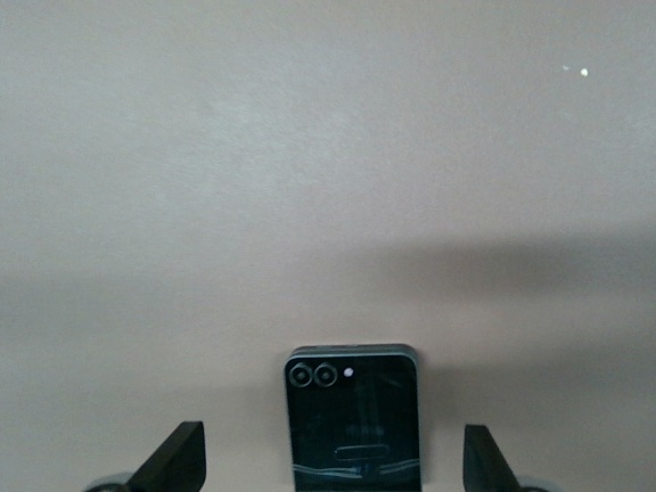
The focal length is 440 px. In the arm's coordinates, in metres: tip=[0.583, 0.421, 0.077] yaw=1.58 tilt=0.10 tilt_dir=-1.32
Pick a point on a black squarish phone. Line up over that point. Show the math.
Black squarish phone: pixel (353, 419)
Going straight down, the gripper lands at: (357, 372)
Error right in the picture: about -0.002 m
Error up in the picture: about -0.026 m
Picture right, in the arm's axes = (cos(yaw), sin(yaw)) = (cos(1.58), sin(1.58)) = (-0.009, 1.000)
Picture up, in the arm's axes = (-sin(yaw), cos(yaw)) = (-1.000, -0.009)
Move = error right * picture right + error up * picture up = -0.002 * (-0.009, 1.000) + (-0.026) * (-1.000, -0.009) = (0.026, -0.002) m
Goal = tip + move = (0.583, 0.421) + (0.026, -0.002) = (0.609, 0.419) m
Distance to move = sqrt(0.026^2 + (-0.002)^2) = 0.026 m
Lined up before the move (within 0.02 m)? 0.026 >= 0.02, so no
